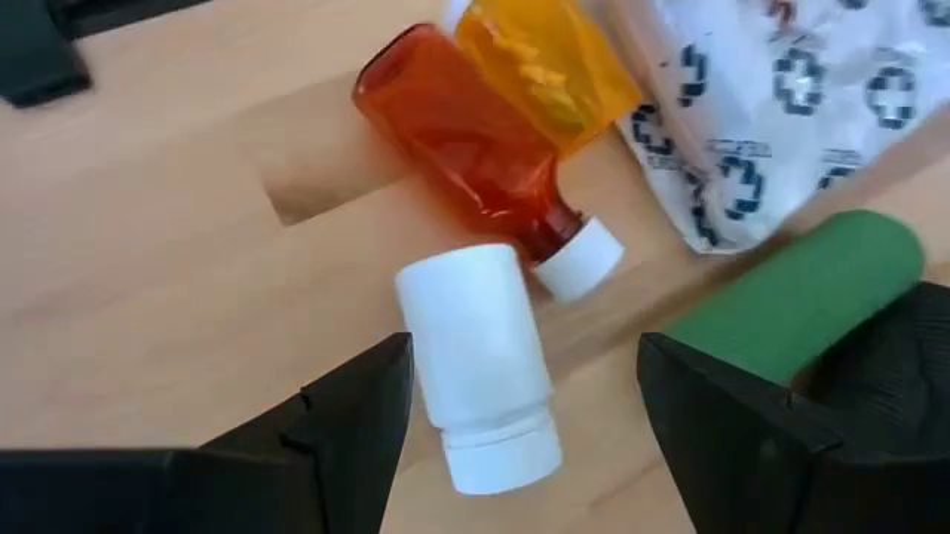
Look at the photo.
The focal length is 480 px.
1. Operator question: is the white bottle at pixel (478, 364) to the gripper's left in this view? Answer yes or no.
yes
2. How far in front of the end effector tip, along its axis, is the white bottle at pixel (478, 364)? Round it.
~3 centimetres
